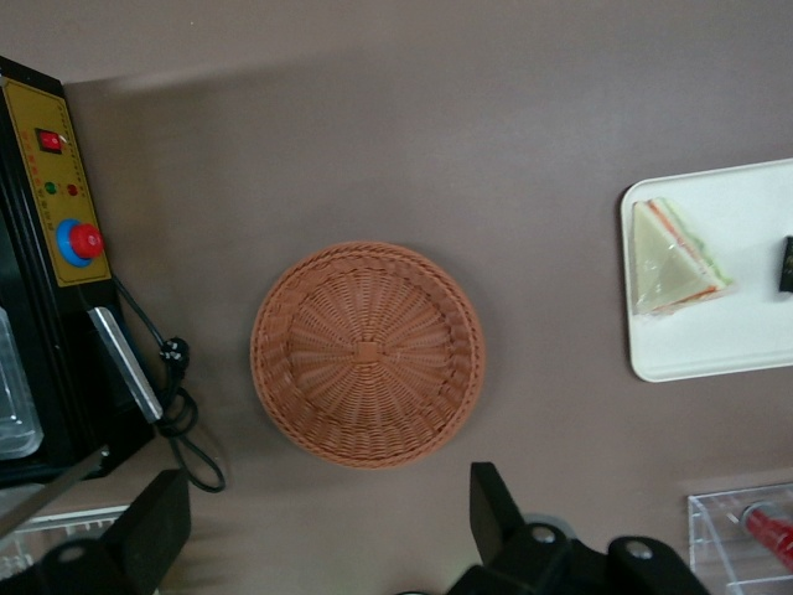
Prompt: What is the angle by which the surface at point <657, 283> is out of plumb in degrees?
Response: 90

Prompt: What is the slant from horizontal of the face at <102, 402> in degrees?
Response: 88

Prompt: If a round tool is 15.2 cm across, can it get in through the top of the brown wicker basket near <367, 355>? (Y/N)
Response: Y.

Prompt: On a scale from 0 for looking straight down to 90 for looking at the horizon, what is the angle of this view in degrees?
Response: 8

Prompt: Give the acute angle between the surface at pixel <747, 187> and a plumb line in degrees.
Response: 89

